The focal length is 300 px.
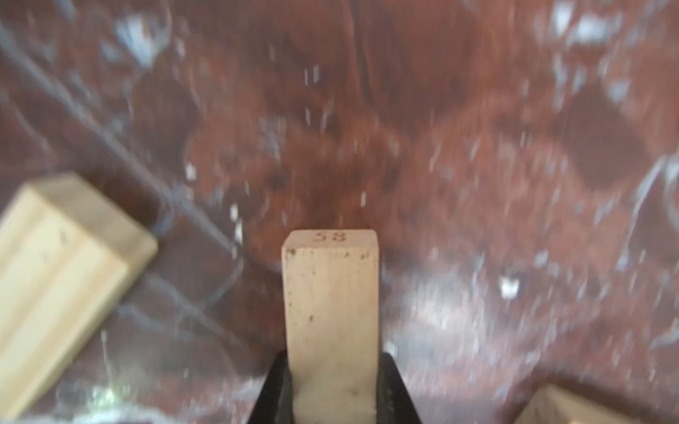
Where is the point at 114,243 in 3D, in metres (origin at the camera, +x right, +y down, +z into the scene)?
(-0.057, 0.007, 0.077)

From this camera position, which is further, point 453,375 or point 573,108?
point 453,375

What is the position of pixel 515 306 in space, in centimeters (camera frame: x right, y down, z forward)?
(5.8, 2.9, 9.9)

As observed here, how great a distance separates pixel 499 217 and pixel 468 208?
0.034ft

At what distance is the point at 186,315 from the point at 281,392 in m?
0.04

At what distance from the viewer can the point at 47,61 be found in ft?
0.25

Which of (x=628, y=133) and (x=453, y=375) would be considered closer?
(x=628, y=133)

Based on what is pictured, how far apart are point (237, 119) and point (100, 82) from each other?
0.117 ft

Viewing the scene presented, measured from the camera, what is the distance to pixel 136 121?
8.1 centimetres

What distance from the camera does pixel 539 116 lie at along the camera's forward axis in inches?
3.26

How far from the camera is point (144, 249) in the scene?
0.272 ft

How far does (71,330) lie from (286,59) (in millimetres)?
86

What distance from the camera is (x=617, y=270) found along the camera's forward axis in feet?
0.32

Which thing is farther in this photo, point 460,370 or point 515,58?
point 460,370

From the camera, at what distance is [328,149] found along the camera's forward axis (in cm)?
8.4

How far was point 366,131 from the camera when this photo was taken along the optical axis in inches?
3.26

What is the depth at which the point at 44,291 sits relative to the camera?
0.08 metres

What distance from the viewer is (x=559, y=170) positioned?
3.43 inches

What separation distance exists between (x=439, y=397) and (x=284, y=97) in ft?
0.35

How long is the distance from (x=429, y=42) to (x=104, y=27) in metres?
0.08

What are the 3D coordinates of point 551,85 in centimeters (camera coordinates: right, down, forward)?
(5.8, -3.3, 8.1)
